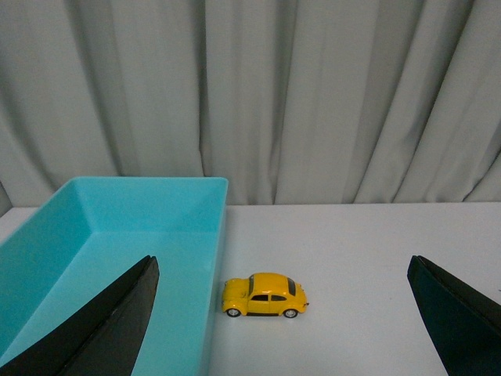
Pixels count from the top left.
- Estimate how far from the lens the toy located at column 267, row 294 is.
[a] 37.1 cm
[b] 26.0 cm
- [a]
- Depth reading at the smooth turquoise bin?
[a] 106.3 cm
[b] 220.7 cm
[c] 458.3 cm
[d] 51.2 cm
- [d]
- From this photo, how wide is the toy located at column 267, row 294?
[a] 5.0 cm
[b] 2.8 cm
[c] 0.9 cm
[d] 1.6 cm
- [a]
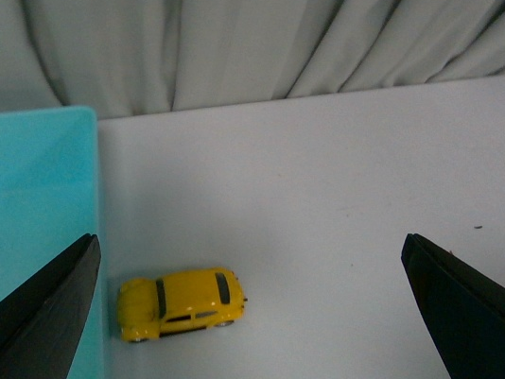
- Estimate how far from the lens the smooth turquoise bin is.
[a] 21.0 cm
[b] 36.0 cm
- [b]
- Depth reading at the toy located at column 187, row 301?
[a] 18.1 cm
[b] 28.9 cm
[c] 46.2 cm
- [b]
